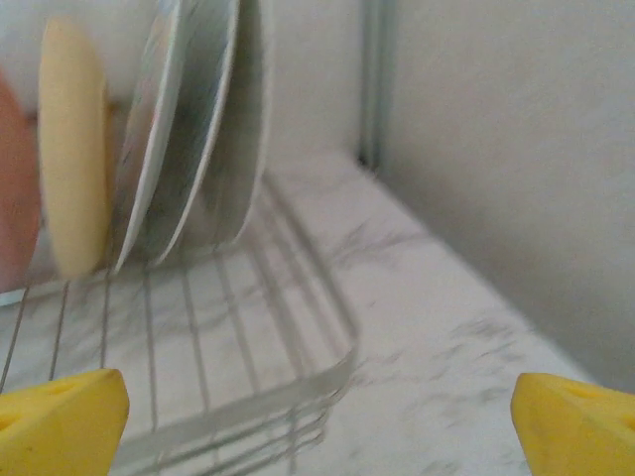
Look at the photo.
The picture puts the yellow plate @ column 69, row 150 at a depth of 0.236m.
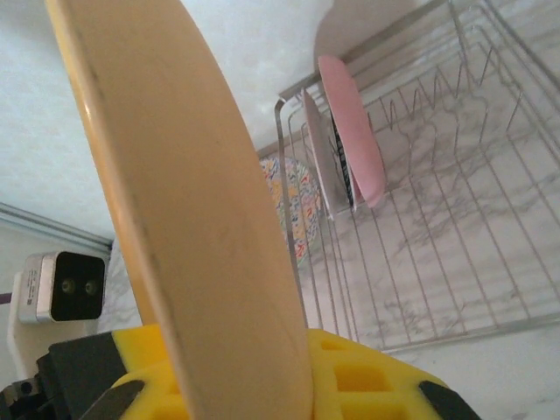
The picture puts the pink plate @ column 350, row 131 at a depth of 0.345m.
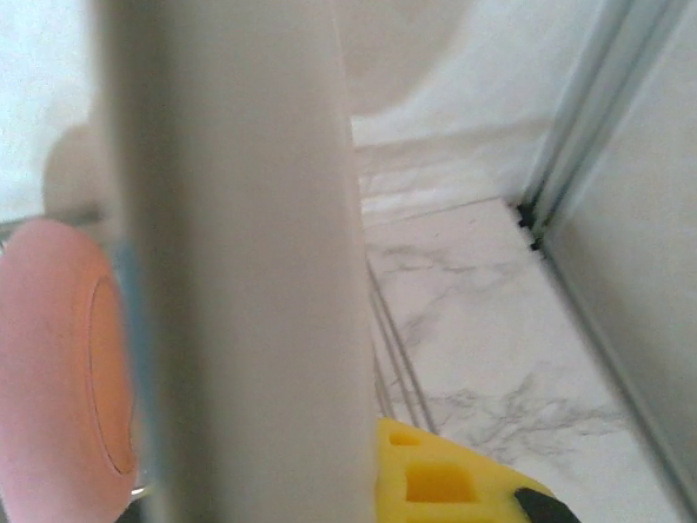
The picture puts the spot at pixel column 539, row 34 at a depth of 0.327m.
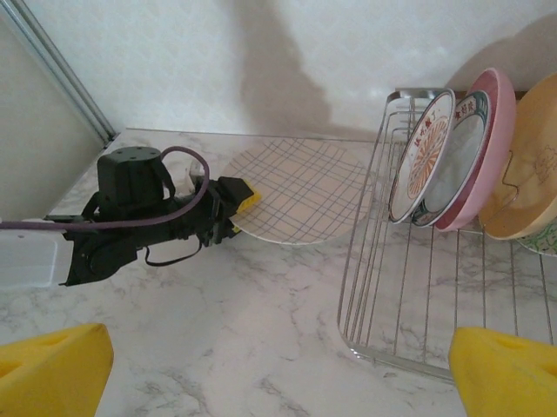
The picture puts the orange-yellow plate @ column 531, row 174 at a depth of 0.383m.
